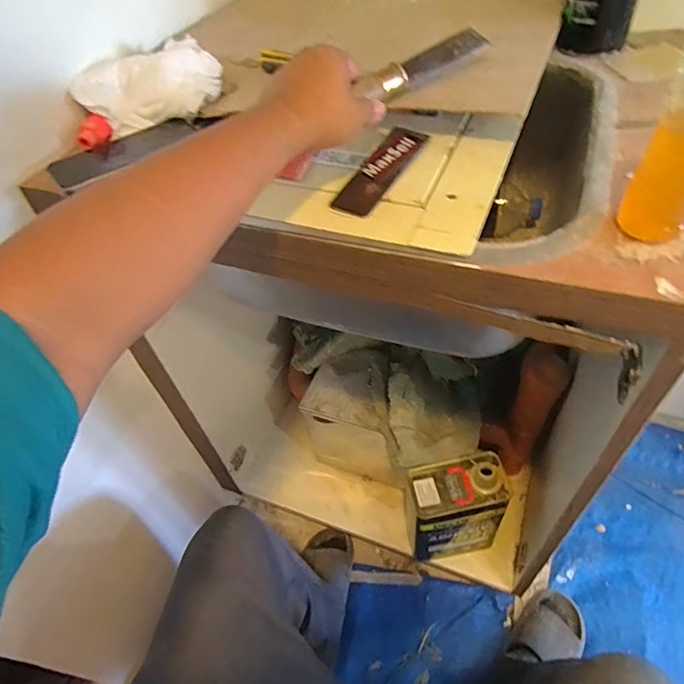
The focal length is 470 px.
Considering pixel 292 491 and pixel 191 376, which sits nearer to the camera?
pixel 191 376

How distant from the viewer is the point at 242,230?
42.3 centimetres

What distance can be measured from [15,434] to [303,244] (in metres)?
0.288

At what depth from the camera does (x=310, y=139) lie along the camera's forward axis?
1.274ft

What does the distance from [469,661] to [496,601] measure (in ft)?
0.403

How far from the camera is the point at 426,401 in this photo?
2.771 feet

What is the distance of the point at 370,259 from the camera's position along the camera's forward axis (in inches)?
16.35

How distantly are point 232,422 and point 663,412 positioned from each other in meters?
1.031

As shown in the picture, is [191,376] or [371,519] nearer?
[191,376]

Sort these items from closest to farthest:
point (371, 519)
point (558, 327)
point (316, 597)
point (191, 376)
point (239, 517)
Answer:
point (558, 327)
point (239, 517)
point (316, 597)
point (191, 376)
point (371, 519)

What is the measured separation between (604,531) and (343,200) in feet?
3.311

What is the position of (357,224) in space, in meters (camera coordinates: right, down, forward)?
(0.014, -0.105, 0.423)

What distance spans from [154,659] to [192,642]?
0.139 ft

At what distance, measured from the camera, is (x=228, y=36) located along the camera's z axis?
66.5 centimetres

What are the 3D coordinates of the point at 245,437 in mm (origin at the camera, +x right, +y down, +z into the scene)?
(-220, 217, 1079)

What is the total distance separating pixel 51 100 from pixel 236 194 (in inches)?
13.57

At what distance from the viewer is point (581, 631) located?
88.9 cm

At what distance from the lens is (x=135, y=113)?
58.5cm

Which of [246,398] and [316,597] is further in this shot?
[246,398]

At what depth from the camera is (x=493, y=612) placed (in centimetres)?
96.1

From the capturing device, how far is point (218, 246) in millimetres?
349

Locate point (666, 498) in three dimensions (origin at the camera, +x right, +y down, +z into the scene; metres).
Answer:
(0.752, 0.363, 1.081)

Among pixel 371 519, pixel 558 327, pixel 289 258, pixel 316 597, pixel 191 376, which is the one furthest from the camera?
pixel 371 519
